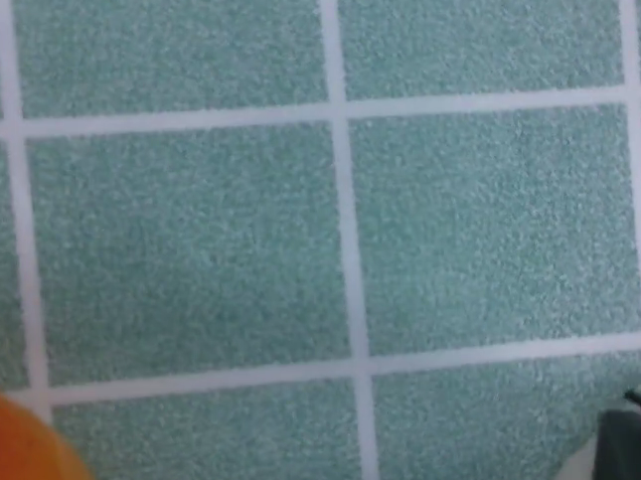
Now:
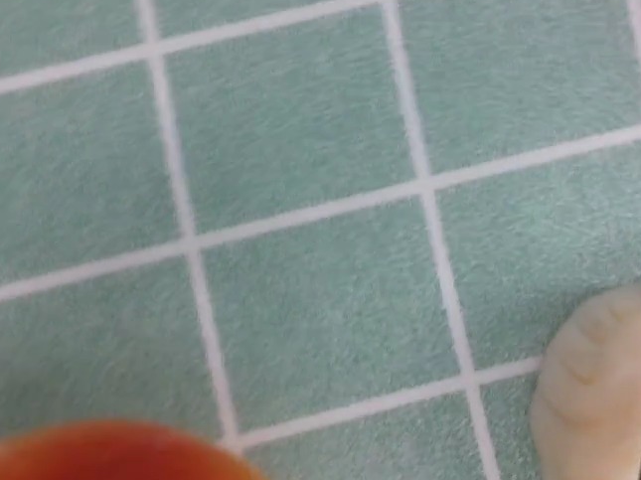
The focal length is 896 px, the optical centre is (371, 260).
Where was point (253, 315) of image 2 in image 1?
[96, 236]
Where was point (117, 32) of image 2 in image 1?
out of view
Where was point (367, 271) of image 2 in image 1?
[256, 206]
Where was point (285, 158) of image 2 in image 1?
[174, 40]
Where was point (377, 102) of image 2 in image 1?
out of view
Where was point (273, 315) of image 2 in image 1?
[123, 241]
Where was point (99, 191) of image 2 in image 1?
out of view
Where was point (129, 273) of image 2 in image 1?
out of view
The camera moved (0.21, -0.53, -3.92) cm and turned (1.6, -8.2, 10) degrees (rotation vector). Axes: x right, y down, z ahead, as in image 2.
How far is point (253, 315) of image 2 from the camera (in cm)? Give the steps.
In image 1: (96, 236)
Lens distortion: small
Without the rotation = (96, 236) rotated by (-1.6, 8.2, -10) degrees = (233, 297)
Shift in x = 233 − 253 = -20 px
Pixels from centre = 233 − 371 = -138 px
Depth = (focal length × move right − pixels from centre × move ahead) / shift = (896 × 0.21 − (-138) × (-3.92)) / (-20) = (188.16 − 540.96) / (-20) = -352.8 / (-20) = 17.6 cm
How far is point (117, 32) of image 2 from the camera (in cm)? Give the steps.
In image 1: out of view, so can't triangulate
Estimated depth ≈ 18.5 cm
